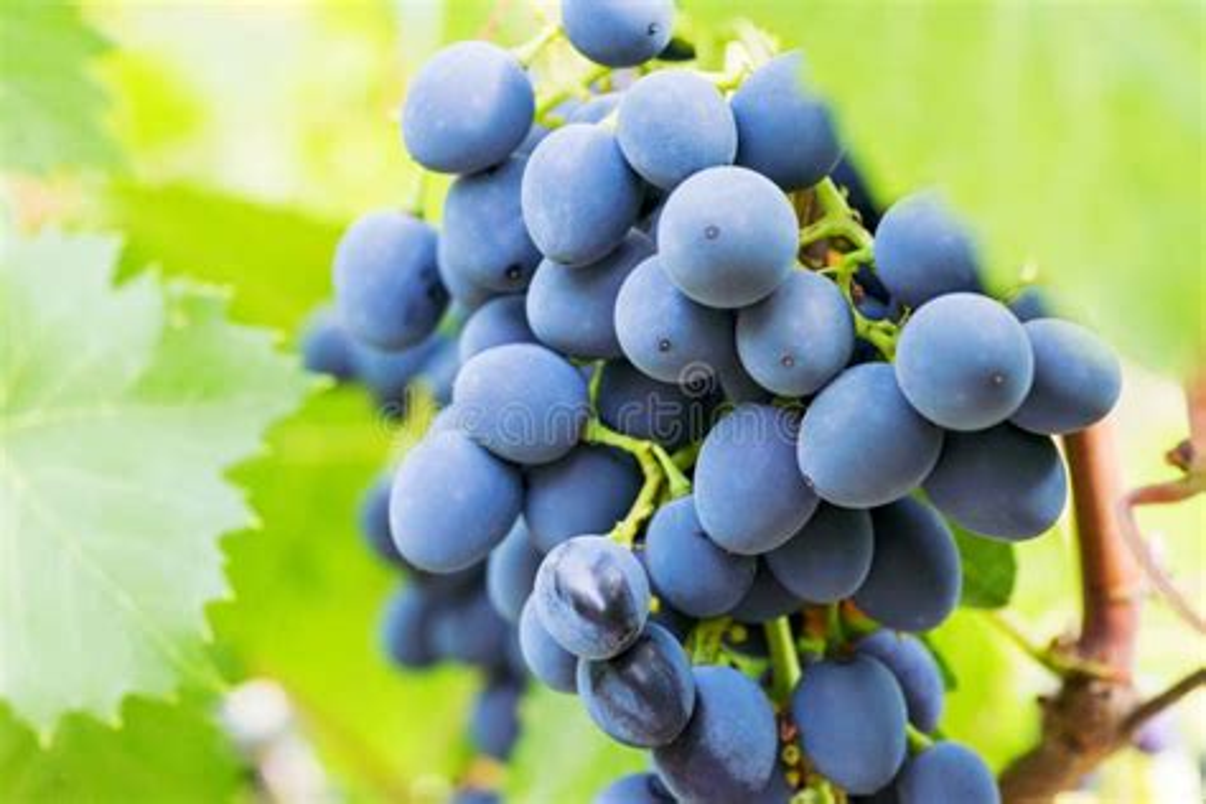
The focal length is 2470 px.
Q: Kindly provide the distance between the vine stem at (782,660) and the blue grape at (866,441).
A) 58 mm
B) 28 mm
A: A
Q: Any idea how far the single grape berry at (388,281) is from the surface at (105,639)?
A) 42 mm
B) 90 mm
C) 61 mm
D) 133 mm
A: B
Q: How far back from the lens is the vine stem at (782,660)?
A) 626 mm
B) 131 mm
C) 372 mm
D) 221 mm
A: C
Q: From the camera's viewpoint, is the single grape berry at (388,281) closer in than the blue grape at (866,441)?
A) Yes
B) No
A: B
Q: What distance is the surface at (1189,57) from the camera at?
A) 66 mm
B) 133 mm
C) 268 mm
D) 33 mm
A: C
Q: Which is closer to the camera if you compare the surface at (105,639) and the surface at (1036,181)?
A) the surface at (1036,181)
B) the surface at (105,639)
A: A
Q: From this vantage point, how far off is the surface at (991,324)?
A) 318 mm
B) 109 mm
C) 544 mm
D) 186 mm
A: A
